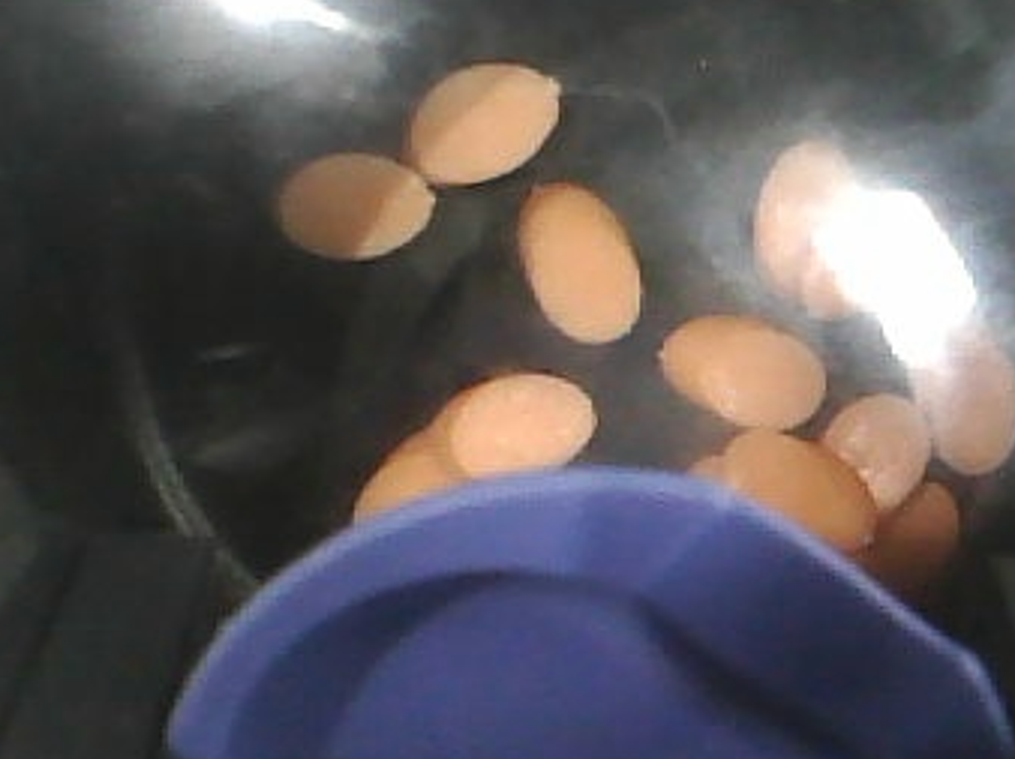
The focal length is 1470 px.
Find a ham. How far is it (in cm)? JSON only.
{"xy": [578, 256], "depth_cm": 23.3}
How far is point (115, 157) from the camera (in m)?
0.206
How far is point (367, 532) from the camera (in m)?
0.090
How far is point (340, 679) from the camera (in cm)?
9.4
